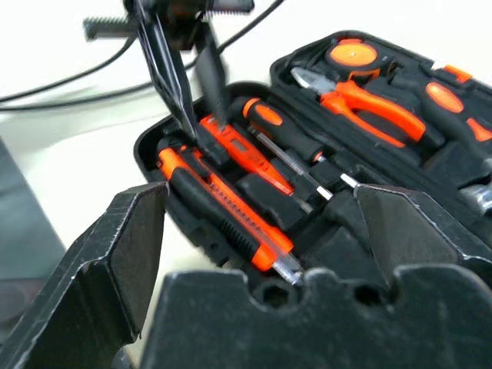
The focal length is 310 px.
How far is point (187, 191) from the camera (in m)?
0.218
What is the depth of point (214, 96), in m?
0.199
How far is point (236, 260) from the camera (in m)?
0.193
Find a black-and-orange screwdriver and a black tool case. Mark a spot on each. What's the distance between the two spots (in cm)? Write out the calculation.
Black-and-orange screwdriver: pixel (260, 242), depth ≈ 19.3 cm
Black tool case: pixel (330, 238), depth ≈ 19.8 cm
Offset in the image plane ≈ 4.6 cm
Depth offset = 19.8 − 19.3 = 0.5 cm
Straight-line distance = √(offset in the image plane² + depth offset²) = √(4.6² + 0.5²) = 4.6 cm
